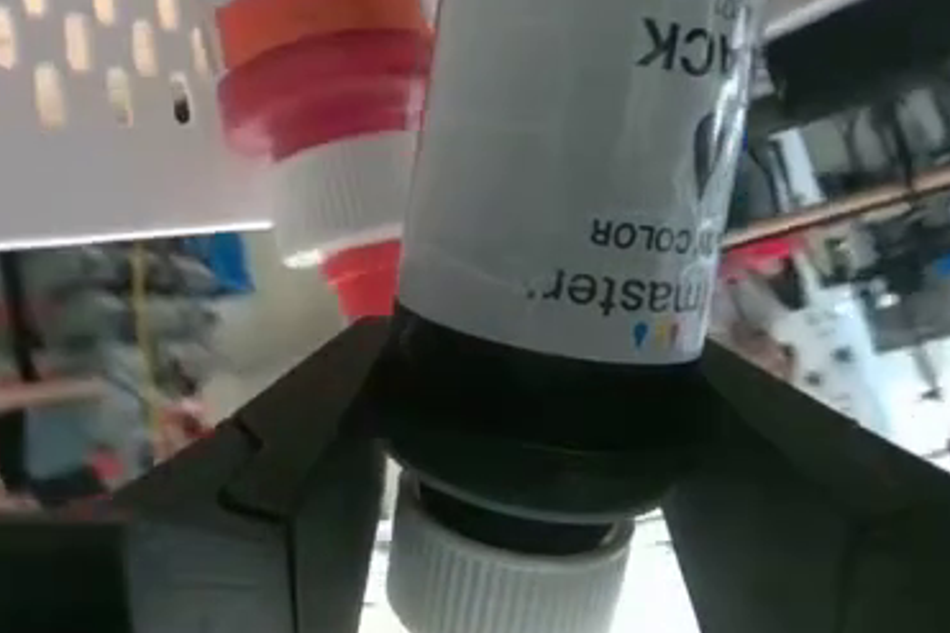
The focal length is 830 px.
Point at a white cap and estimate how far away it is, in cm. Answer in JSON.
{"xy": [498, 608], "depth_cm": 8.5}
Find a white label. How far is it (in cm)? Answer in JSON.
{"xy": [582, 129], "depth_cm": 7.6}
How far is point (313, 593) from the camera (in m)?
0.069
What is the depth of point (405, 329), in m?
0.088
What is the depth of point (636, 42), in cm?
7.5
